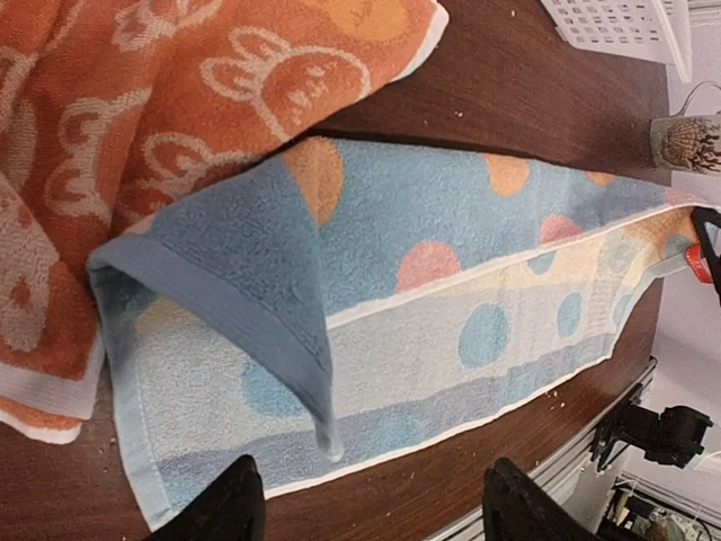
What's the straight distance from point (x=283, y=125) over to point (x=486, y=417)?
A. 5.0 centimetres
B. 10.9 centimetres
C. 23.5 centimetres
C

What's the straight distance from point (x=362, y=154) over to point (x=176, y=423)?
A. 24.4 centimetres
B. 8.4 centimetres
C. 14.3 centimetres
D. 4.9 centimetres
C

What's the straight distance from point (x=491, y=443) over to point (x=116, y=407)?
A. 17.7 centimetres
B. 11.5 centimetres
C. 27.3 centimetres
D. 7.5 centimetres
C

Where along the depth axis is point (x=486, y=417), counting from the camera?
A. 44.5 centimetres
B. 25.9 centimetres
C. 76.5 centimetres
B

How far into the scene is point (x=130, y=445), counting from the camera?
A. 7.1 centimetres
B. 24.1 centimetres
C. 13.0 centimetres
C

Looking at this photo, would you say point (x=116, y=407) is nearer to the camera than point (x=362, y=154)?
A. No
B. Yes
B

